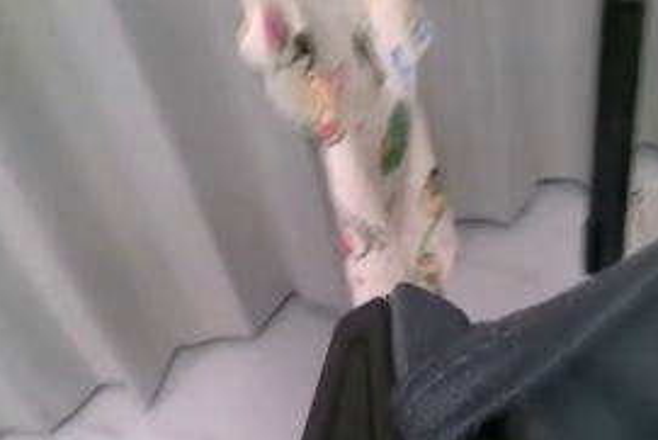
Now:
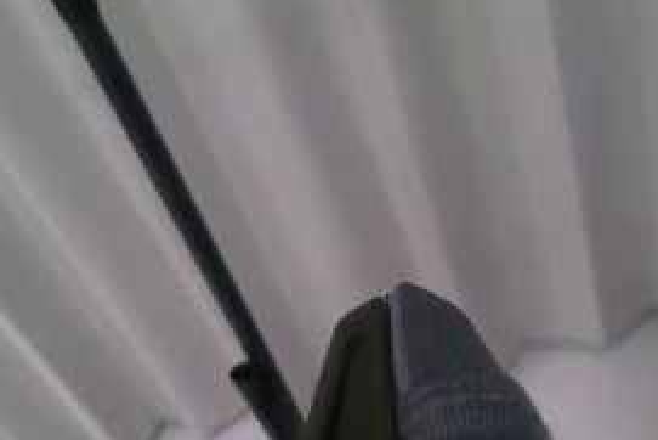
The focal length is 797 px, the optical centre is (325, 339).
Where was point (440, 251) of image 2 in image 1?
[55, 261]
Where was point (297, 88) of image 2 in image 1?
out of view
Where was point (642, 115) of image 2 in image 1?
[230, 94]
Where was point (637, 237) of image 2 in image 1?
[256, 219]
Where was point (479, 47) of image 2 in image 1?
[46, 32]
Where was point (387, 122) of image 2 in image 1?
out of view
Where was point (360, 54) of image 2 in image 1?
out of view
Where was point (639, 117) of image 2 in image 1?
[229, 97]
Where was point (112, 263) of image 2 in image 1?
out of view
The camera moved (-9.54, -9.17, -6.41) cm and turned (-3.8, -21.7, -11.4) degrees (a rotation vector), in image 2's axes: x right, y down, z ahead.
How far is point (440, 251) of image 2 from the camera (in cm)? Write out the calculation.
Same point in image 1: (55, 261)
Lens distortion: small
With the camera's turn undone = (55, 261) rotated by (3.8, 21.7, 11.4) degrees = (389, 191)
Shift in y = 191 - 251 = -60 px
Pixels from centre = 191 - 339 = -148 px
Depth = (focal length · move down - pixels from centre · move ahead) / shift = (797 · (-9.17) - (-148) · (-6.41)) / (-60) = (-7308.49 - 948.68) / (-60) = -8257.17 / (-60) = 137.6 cm
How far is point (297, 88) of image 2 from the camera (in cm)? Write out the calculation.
Same point in image 1: out of view, so can't triangulate
Depth by eye ≈ 120.5 cm
